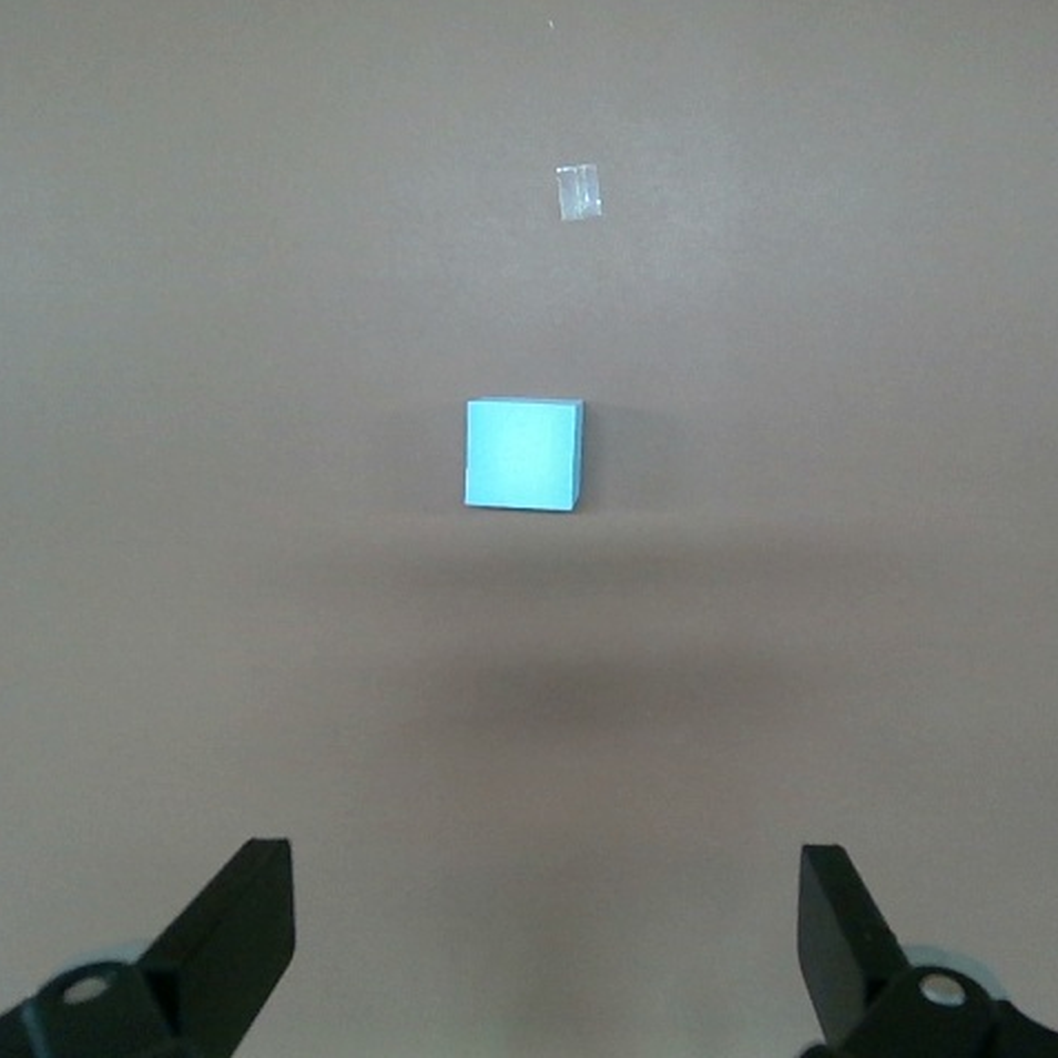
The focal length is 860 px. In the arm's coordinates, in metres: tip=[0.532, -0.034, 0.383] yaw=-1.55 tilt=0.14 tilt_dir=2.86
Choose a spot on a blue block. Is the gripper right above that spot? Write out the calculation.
Blue block: pixel (524, 442)
Going straight down, the gripper lands at: (612, 497)
Error right in the picture ~ -0.048 m
Error up in the picture ~ 0.040 m
Picture right, in the arm's axes = (cos(yaw), sin(yaw)) = (cos(-1.55), sin(-1.55)) = (0.021, -1.000)
Picture up, in the arm's axes = (-sin(yaw), cos(yaw)) = (1.000, 0.021)
Move = error right * picture right + error up * picture up = -0.048 * (0.021, -1.000) + 0.040 * (1.000, 0.021) = (0.039, 0.049) m
Target = tip + move = (0.532, -0.034) + (0.039, 0.049) = (0.571, 0.015) m
Length of the move = sqrt(0.039**2 + 0.049**2) = 0.063 m
Lined up (within 0.02 m)? 0.063 >= 0.02, so no
